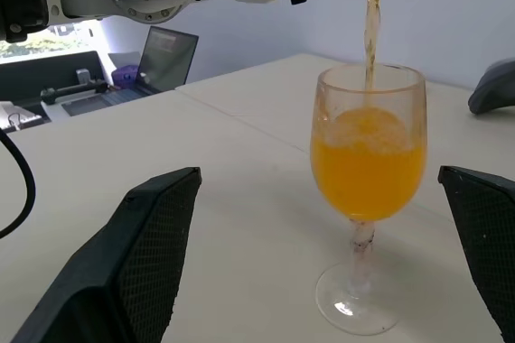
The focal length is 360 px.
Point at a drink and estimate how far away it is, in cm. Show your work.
Location: (368, 162)
Endpoints: (312, 163), (424, 163)
Size in the image = 424 - 312 = 112 px
Actual size ≈ 6.2 cm
Depth = focal length · actual size / size in the image = 360 · 6.2 / 112 = 19.9 cm
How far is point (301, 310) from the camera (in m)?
0.255
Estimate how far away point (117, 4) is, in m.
0.237
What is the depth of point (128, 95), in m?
0.992
